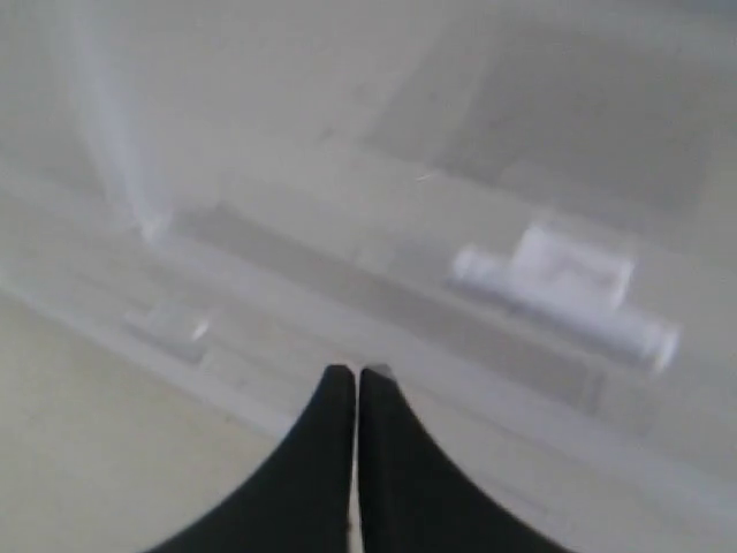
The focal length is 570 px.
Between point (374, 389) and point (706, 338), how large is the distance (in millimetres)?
245

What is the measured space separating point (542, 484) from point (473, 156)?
0.515ft

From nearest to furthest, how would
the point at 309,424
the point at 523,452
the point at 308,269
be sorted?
the point at 309,424 < the point at 523,452 < the point at 308,269

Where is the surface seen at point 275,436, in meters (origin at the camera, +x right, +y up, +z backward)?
(-0.040, -0.080, -0.248)

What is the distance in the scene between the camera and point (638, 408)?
259mm

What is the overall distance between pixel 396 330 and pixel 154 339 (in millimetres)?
117

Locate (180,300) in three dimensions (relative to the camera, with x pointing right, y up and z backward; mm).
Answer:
(-94, -24, -288)

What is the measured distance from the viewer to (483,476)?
23.5cm

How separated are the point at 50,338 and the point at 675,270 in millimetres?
308

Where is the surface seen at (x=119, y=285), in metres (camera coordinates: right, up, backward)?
(-0.127, -0.017, -0.293)

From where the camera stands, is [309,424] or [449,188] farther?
[449,188]

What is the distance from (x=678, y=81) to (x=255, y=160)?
0.697 feet

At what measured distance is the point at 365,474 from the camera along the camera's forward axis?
0.09 m

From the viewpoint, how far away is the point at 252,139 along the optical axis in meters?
0.31

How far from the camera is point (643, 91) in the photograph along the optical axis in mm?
267

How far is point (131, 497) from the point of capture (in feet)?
0.76

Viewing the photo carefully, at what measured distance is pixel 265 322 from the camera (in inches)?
11.08

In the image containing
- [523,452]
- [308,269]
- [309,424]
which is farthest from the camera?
[308,269]

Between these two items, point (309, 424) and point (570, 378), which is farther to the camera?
point (570, 378)

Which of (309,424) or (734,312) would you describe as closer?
(309,424)

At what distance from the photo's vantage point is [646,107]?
26.9 centimetres

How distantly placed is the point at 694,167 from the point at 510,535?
0.26 metres

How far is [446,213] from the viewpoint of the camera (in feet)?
0.98
